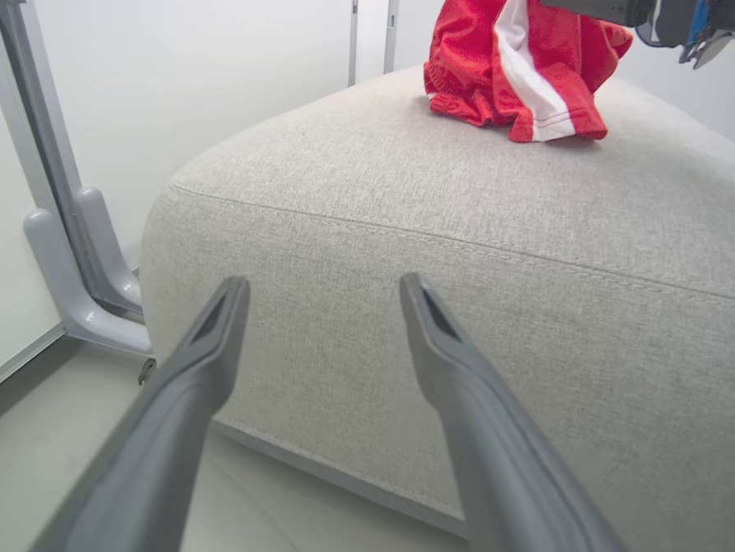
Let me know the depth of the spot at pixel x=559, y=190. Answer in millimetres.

265 mm

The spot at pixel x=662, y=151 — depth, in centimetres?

31.6 cm

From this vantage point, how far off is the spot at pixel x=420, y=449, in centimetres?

29.6 cm

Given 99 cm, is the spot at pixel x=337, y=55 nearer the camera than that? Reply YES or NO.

NO

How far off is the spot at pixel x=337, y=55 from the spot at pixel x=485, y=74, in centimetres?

106.8 cm

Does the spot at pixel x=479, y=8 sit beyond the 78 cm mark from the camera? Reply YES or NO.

NO

